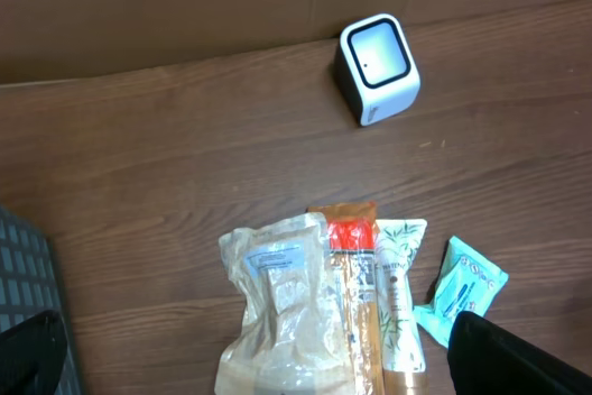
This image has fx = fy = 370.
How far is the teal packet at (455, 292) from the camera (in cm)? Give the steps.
Real span: about 12.2 cm
Opposite edges: (428, 332), (481, 256)
Span in the image = sqrt((481 - 428)^2 + (332 - 256)^2) = 93 px
Distance = focal length * real span / span in the image = 370 * 12.2 / 93 = 48.5 cm
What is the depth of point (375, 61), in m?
0.492
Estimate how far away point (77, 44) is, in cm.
56.7
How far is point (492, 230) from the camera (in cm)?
49.3
